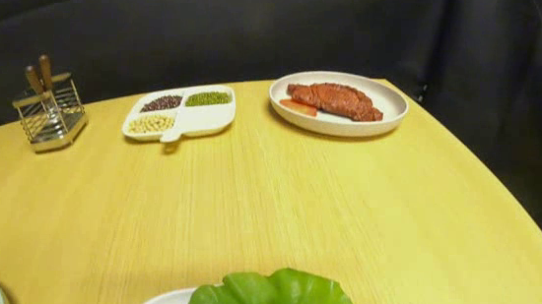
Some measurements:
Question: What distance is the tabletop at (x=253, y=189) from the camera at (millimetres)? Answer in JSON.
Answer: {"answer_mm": 311}

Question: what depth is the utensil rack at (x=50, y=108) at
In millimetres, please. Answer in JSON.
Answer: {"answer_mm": 385}

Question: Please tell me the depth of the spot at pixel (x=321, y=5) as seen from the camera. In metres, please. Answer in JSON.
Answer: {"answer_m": 0.595}

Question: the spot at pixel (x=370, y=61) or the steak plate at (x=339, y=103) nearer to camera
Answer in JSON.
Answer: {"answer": "steak plate at (x=339, y=103)"}

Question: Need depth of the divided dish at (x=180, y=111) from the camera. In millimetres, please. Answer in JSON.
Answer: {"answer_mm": 444}

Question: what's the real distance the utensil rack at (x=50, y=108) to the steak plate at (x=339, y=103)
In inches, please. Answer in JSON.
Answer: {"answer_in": 16.1}

